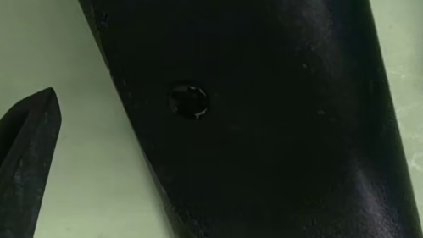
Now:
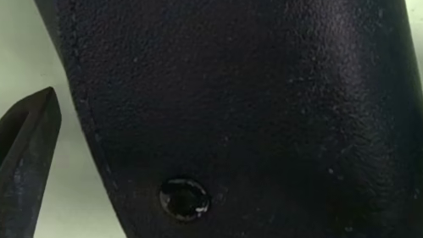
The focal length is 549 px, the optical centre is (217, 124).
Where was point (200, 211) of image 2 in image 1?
[199, 115]
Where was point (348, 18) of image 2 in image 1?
out of view
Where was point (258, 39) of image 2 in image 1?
out of view
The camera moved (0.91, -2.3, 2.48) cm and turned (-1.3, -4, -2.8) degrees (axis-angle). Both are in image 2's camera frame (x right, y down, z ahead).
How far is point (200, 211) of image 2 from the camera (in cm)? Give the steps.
Match in image 1: (199, 115)
Lens distortion: small
Corrected for the turn = (199, 115) rotated by (1.3, 4, 2.8) degrees = (238, 103)
Disparity in y = 103 - 211 = -108 px
Pixels from centre = 103 - 124 = -21 px
Depth = (focal length * move down - pixels from centre * move ahead) / disparity = (549 * (-2.3) - (-21) * 2.48) / (-108) = (-1262.7 - (-52.08)) / (-108) = -1210.62 / (-108) = 11.2 cm
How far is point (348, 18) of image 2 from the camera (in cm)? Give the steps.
Match in image 1: out of view, so can't triangulate
Depth: about 9.3 cm
